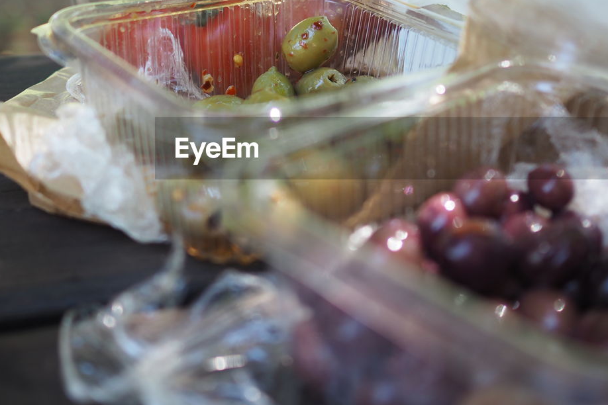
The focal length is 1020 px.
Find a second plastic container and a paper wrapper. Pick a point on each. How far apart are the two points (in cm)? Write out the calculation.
Second plastic container: pixel (230, 59), depth ≈ 44.5 cm
Paper wrapper: pixel (65, 158), depth ≈ 34.8 cm
Offset across the image ≈ 6.7 cm
Depth offset = 44.5 − 34.8 = 9.7 cm
Total distance = √(offset across the image² + depth offset²) = √(6.7² + 9.7²) = 11.8 cm
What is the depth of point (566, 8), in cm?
35.2
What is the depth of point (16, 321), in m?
0.31
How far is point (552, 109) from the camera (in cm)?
34.8
